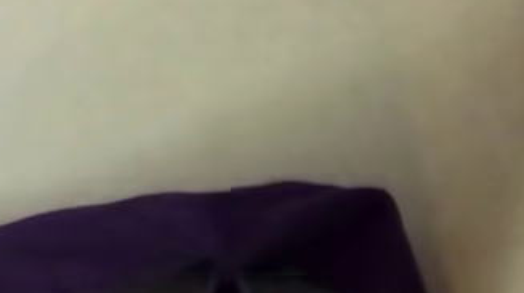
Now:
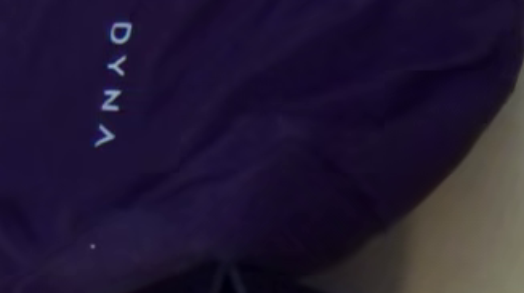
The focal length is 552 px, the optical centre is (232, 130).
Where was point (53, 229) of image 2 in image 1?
out of view
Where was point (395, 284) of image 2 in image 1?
out of view
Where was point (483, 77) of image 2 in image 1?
out of view
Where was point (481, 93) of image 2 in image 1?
out of view
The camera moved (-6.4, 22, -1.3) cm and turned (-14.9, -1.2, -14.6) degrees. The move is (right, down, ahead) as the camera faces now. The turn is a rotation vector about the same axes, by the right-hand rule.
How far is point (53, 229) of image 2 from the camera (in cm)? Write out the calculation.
Match in image 1: out of view, so can't triangulate
Depth ≈ 24.8 cm
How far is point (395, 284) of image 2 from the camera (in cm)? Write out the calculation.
Match in image 1: out of view, so can't triangulate
Depth ≈ 19.3 cm
